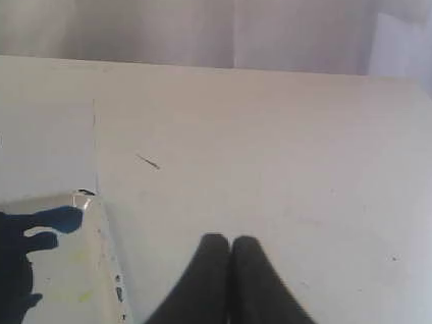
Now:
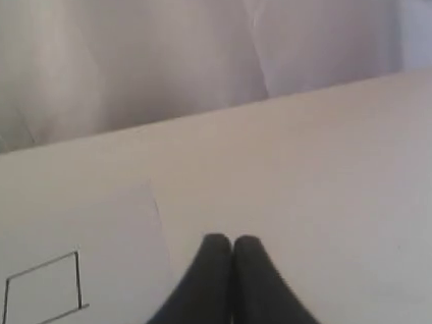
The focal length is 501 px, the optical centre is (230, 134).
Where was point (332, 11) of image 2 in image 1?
[315, 3]
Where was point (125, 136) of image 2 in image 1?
[81, 65]
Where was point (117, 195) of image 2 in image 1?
[56, 103]
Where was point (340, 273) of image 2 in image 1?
[269, 201]
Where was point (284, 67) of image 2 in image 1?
[257, 48]
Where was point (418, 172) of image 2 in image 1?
[364, 145]
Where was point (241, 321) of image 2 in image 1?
on the gripper
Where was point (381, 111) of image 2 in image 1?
[340, 98]
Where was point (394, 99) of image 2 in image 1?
[355, 93]
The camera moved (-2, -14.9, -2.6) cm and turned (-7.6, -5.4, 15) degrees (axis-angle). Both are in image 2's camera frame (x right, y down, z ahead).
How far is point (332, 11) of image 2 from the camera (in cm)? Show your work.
Match in image 1: (315, 3)
Lens distortion: small
Corrected for the turn = (315, 3) rotated by (7.6, 5.4, -15) degrees = (321, -99)
Disparity in y = -99 − 11 = -110 px
Pixels from centre = -99 − 134 = -233 px
Depth = (focal length × move down − pixels from centre × move ahead) ÷ disparity = (501 × (-14.9) − (-233) × (-2.6)) ÷ (-110) = (-7464.9 − 605.8) ÷ (-110) = -8070.7 ÷ (-110) = 73.4 cm
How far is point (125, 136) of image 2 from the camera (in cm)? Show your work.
Match in image 1: (81, 65)
Lens distortion: small
Corrected for the turn = (81, 65) rotated by (7.6, 5.4, -15) degrees = (107, 34)
Disparity in y = 34 − 136 = -102 px
Pixels from centre = 34 − 134 = -100 px
Depth = (focal length × move down − pixels from centre × move ahead) ÷ disparity = (501 × (-14.9) − (-100) × (-2.6)) ÷ (-102) = (-7464.9 − 260) ÷ (-102) = -7724.9 ÷ (-102) = 75.7 cm
